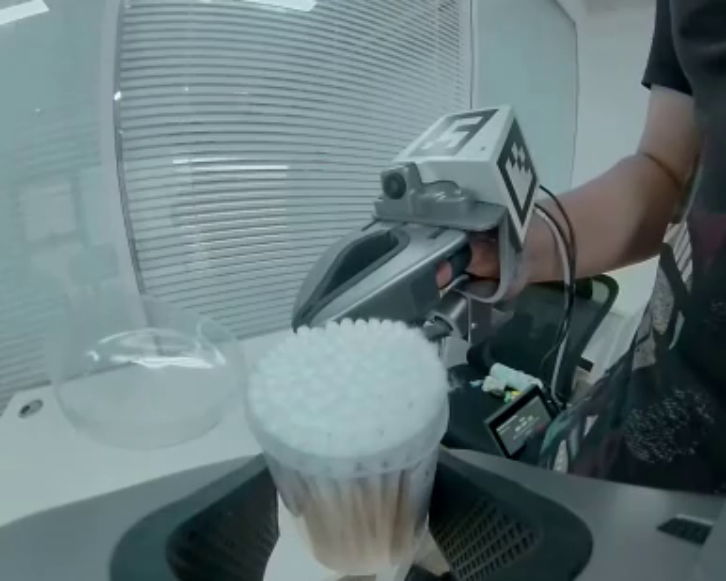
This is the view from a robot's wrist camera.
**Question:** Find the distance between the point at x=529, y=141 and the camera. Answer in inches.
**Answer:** Approx. 46.5 inches

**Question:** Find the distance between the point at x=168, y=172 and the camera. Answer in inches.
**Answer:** Approx. 20.6 inches

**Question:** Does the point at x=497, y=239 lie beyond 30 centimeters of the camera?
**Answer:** No

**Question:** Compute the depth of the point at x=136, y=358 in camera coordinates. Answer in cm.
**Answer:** Approx. 57.0 centimeters

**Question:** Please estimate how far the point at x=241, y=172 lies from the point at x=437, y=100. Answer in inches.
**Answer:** Approx. 26.4 inches

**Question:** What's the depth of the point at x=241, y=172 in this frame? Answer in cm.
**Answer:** Approx. 61.3 centimeters

